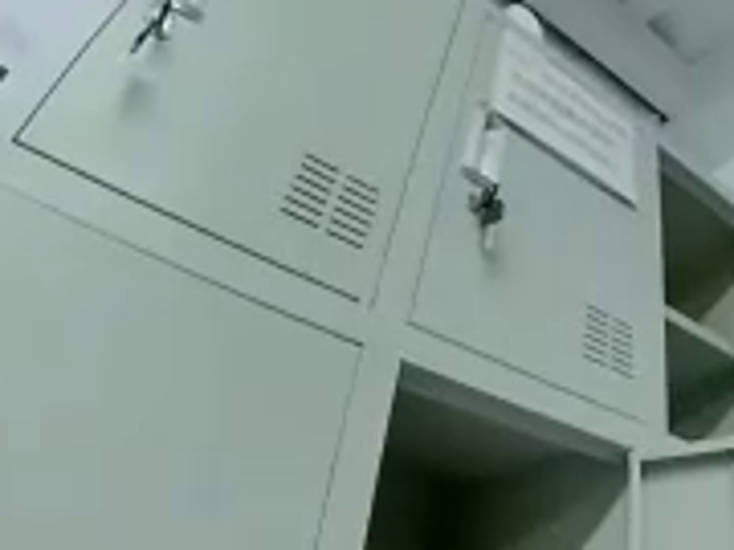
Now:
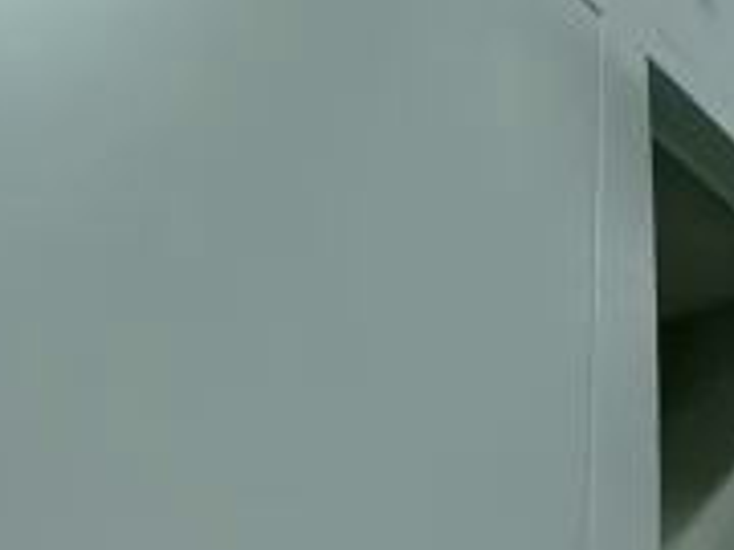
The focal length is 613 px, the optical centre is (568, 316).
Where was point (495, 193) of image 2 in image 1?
[264, 497]
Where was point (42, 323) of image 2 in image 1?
out of view
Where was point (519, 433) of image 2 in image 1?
out of view
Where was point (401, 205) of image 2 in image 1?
[214, 516]
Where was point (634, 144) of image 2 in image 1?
[374, 438]
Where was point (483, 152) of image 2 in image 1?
[259, 477]
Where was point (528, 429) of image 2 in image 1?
out of view
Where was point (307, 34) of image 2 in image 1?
[173, 445]
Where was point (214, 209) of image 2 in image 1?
[139, 534]
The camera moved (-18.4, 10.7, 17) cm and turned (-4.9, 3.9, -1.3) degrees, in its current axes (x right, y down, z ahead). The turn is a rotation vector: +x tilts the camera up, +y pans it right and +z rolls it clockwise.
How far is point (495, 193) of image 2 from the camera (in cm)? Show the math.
Match in image 1: (264, 497)
Lens distortion: too large to triangulate
Estimated depth ≈ 16.0 cm
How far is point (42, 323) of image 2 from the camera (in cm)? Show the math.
Match in image 1: out of view, so can't triangulate
Estimated depth ≈ 7.7 cm
